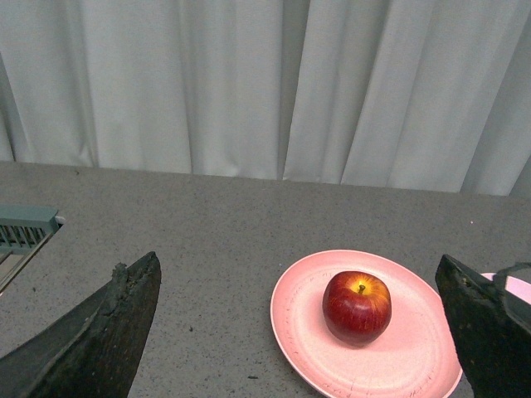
In standard image coordinates, is the x value of the plate @ column 411, row 361 less than half the image width?
=> No
If I flick the apple sideways toward whichever left-or-right border of the image is closest, does it go right or left?
=> Right
To get farther from the apple, which way should the gripper slide sideways in the camera's view, right or left?
=> Left
